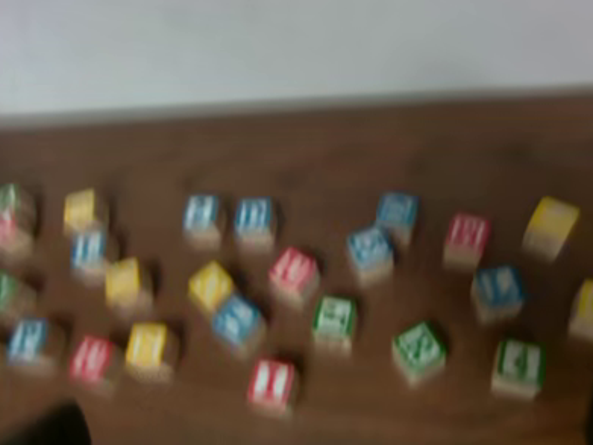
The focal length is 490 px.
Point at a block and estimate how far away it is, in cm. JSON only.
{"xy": [555, 217], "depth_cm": 39.9}
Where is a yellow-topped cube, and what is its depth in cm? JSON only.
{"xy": [211, 283], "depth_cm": 41.7}
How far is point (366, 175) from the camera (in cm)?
48.6
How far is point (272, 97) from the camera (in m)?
0.55
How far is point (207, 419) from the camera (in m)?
0.39
